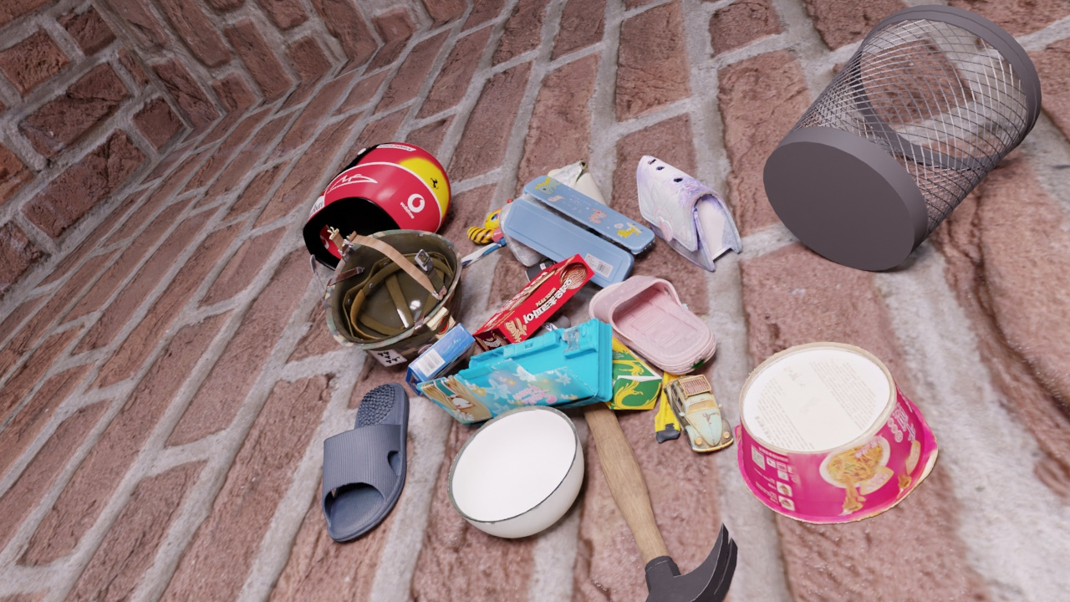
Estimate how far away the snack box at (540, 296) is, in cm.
106.1
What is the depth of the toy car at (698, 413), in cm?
81.9
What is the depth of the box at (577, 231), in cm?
111.0
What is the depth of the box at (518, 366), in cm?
89.3
